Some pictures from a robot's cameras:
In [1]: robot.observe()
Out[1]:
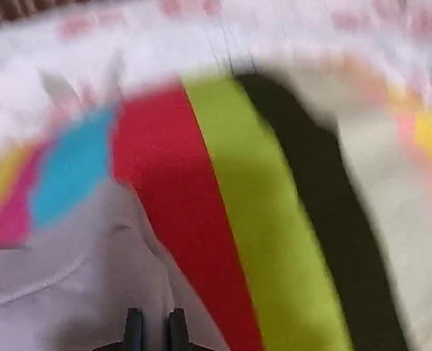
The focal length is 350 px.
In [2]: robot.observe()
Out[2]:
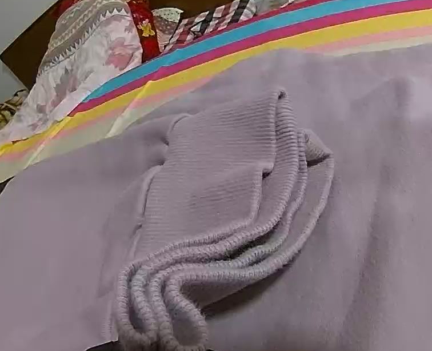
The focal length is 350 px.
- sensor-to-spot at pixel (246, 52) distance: 36.2 cm
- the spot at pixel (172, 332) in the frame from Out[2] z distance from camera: 8.3 cm
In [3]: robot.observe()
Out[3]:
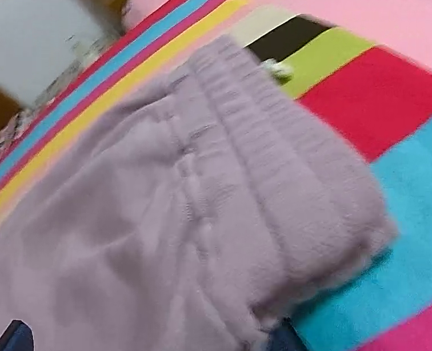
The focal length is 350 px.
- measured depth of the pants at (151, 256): 12.9 cm
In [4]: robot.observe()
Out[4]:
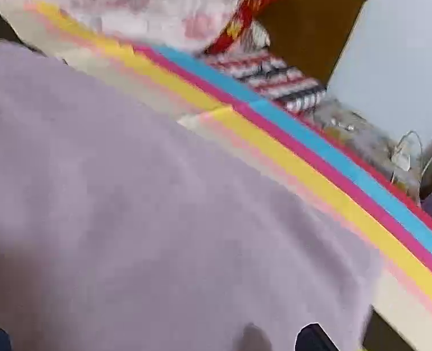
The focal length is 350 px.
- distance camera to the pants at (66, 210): 14.5 cm
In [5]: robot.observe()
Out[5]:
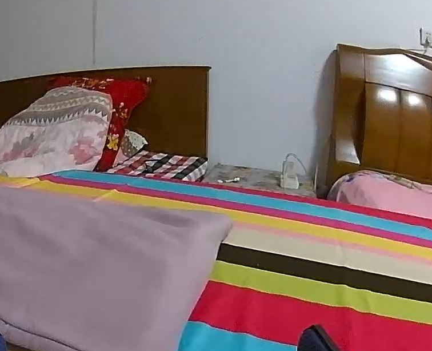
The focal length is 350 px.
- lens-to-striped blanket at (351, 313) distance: 27.5 cm
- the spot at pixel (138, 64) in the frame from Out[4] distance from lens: 45.2 cm
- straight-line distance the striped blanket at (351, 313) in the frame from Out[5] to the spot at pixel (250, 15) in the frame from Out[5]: 162.2 cm
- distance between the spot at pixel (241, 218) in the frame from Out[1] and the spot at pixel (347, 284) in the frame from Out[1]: 6.8 cm
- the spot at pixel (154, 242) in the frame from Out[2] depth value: 13.8 cm
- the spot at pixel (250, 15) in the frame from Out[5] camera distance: 162.0 cm
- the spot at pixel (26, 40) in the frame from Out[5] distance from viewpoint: 185.6 cm
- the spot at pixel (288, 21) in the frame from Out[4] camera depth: 147.2 cm
